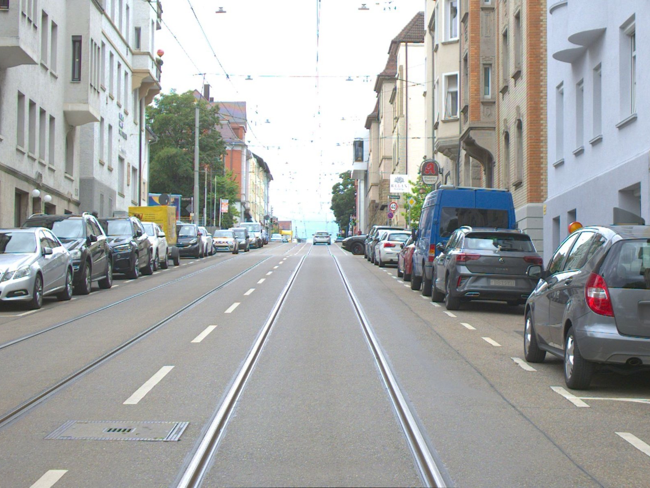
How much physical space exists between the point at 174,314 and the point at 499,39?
26241 mm

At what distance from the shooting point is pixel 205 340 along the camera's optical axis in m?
17.8

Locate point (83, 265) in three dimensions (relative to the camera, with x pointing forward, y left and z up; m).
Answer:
(27.96, 4.84, -0.43)

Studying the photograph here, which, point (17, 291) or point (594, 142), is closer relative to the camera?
point (17, 291)

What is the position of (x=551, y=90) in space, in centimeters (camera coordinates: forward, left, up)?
(3891, -632, 427)

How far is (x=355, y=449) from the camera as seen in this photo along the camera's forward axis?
951 centimetres

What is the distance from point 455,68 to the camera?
5822 cm

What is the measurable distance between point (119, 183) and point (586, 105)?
101 ft

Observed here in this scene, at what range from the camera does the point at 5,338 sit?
58.3ft

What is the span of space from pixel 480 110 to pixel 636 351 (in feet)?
114

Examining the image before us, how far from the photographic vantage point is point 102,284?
30.2 m

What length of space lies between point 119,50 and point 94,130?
15.6 ft

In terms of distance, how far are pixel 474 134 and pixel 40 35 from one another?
23.0 meters

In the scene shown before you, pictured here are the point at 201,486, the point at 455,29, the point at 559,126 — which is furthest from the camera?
the point at 455,29

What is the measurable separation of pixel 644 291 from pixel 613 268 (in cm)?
40

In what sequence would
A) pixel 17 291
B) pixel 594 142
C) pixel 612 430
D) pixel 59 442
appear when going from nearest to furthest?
1. pixel 59 442
2. pixel 612 430
3. pixel 17 291
4. pixel 594 142

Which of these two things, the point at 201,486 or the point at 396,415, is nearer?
the point at 201,486

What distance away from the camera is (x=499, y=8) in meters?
46.5

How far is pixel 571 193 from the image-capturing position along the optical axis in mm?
34005

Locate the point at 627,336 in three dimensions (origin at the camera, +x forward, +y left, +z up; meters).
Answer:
(12.83, -2.79, -0.85)

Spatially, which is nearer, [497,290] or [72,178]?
[497,290]

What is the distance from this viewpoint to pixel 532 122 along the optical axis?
135ft

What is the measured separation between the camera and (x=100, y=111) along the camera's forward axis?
5045 cm
